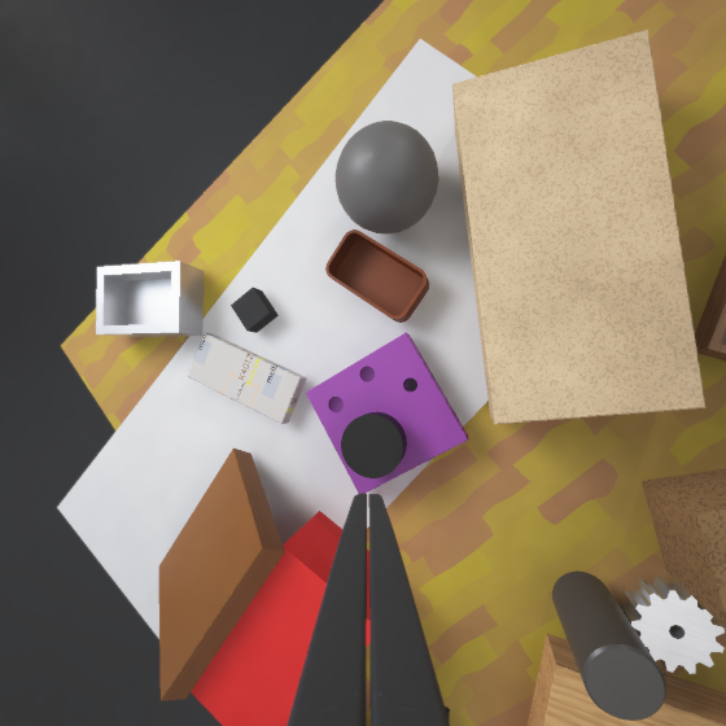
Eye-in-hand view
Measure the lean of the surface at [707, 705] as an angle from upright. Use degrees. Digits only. 0
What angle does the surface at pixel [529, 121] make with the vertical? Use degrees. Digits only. 90
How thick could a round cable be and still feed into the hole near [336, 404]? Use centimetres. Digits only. 1.1
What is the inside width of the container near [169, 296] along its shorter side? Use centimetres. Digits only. 4.1
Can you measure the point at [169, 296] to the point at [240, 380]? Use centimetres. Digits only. 9.9
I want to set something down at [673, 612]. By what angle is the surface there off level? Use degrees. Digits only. 0
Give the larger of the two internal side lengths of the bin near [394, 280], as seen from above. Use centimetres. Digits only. 6.4
